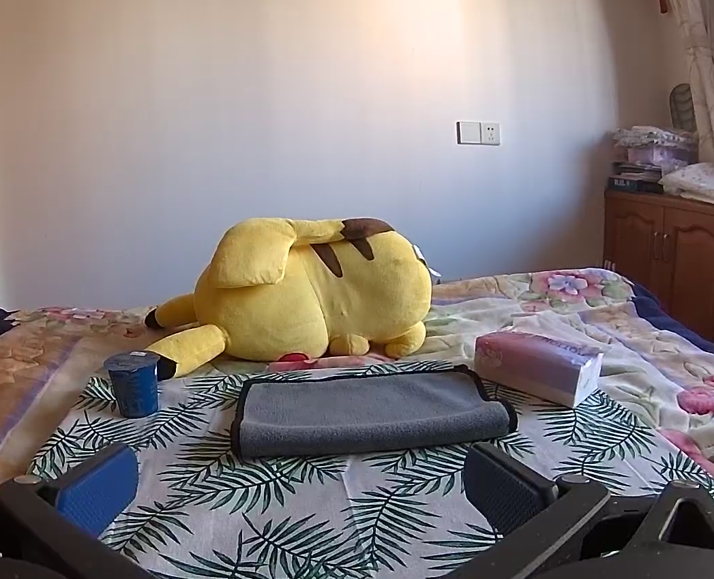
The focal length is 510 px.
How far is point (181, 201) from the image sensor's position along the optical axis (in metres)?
1.681

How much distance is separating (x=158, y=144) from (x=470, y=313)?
4.049 ft

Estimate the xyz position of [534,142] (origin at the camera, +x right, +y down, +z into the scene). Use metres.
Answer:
(0.691, -0.570, 1.823)

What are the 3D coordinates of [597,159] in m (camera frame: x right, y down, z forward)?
(0.989, -0.543, 1.867)

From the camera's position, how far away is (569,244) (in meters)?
1.931

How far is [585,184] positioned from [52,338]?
1.904m

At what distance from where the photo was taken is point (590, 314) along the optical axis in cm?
96.5

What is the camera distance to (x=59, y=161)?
1566mm

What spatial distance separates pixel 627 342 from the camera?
81.0 cm

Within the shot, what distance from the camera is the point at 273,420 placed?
51.2 cm

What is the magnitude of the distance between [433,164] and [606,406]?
53.74 inches

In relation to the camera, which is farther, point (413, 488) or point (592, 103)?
point (592, 103)

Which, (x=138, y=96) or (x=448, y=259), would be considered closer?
(x=138, y=96)

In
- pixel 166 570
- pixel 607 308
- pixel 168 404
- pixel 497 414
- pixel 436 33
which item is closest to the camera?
pixel 166 570

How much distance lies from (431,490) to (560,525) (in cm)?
35.9

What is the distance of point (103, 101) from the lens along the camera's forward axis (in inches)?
60.97

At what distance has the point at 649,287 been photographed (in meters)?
1.657
